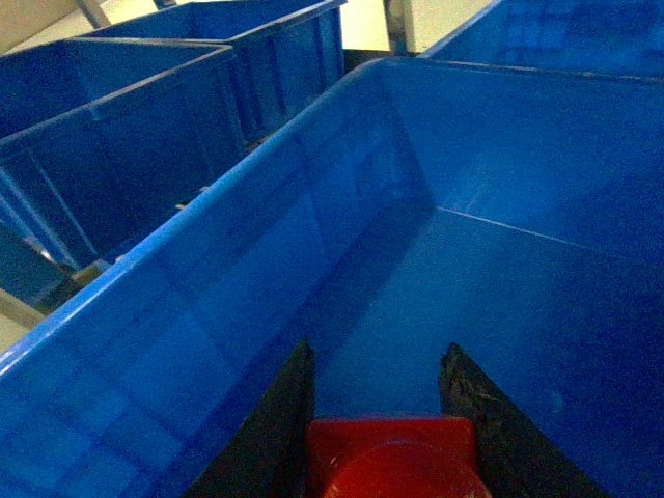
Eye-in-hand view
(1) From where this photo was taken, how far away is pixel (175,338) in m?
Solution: About 0.276 m from the camera.
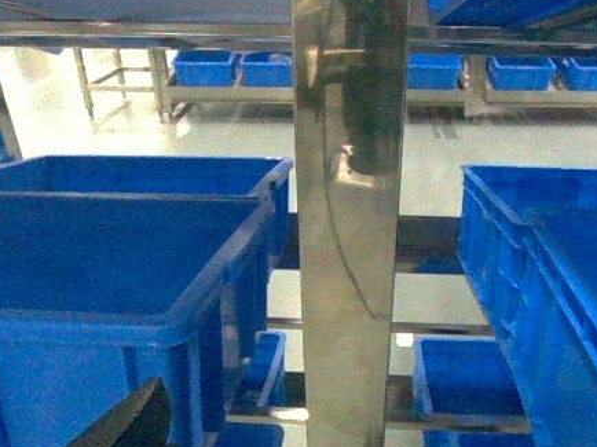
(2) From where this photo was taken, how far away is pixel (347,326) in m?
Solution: About 0.232 m from the camera.
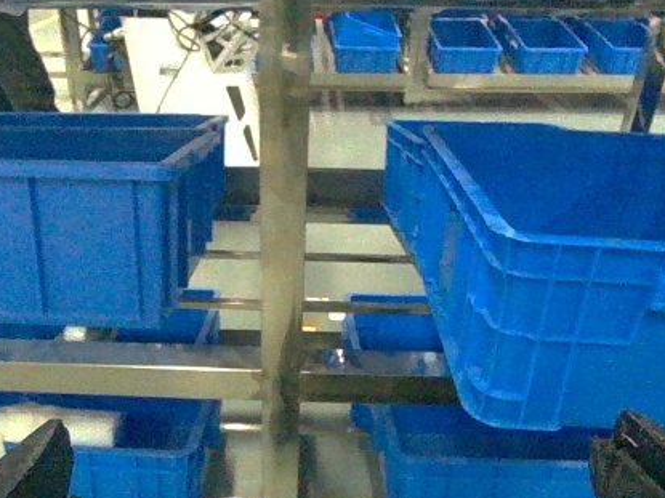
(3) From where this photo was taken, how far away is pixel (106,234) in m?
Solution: About 0.618 m from the camera.
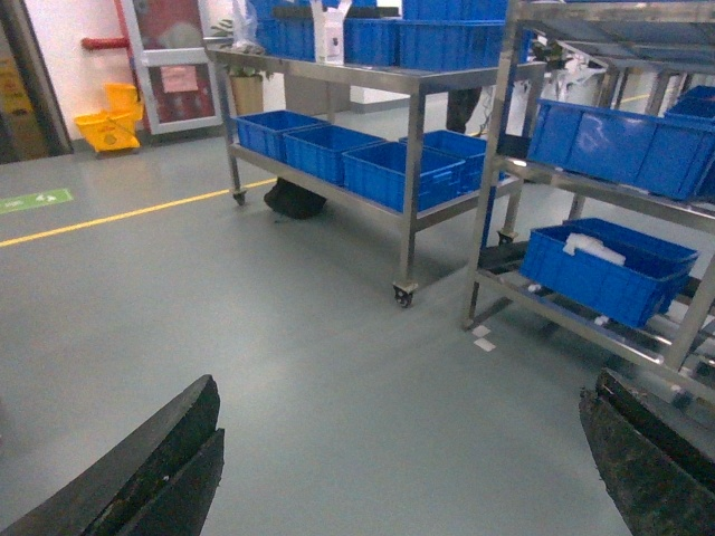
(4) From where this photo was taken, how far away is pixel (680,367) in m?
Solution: About 1.176 m from the camera.
